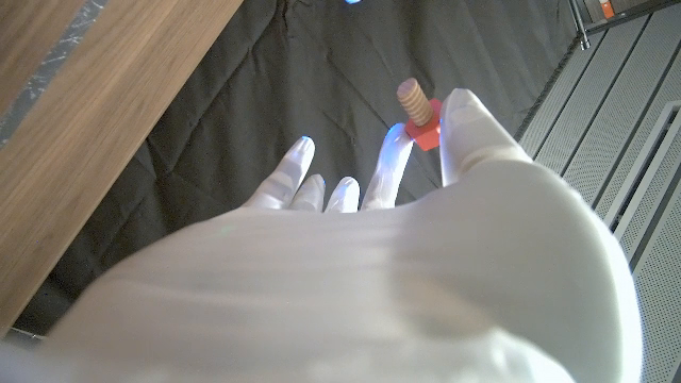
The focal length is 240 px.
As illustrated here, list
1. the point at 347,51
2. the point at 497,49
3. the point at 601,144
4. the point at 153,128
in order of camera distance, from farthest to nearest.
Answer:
the point at 601,144, the point at 497,49, the point at 347,51, the point at 153,128

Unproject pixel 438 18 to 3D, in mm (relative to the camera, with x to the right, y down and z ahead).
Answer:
(242, -430, 612)

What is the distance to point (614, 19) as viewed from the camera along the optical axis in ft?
4.564

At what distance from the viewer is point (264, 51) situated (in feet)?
1.594

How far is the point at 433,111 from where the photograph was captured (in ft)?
0.407

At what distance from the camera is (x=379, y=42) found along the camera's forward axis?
22.35 inches

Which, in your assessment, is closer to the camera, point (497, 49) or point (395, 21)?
point (395, 21)

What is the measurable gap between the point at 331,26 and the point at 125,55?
0.391 m

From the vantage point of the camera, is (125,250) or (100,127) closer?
(100,127)

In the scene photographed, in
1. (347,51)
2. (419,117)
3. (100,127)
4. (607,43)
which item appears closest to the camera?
(419,117)

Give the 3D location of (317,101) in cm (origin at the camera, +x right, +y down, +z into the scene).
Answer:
(-6.1, -20.5, 53.8)

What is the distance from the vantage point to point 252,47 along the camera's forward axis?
47.7 cm

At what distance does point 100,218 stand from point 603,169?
1785 millimetres

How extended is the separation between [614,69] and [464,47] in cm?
121.1

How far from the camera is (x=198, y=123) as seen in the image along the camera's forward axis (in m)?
0.468

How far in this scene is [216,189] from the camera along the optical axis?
0.504m

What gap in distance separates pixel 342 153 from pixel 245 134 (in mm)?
218

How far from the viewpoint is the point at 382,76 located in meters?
0.584

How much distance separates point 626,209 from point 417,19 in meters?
1.222

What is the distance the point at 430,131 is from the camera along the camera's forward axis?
12.4cm

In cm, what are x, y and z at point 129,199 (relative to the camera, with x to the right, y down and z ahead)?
(-40.8, 0.0, 45.2)

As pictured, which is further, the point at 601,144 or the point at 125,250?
the point at 601,144

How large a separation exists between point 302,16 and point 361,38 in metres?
0.137
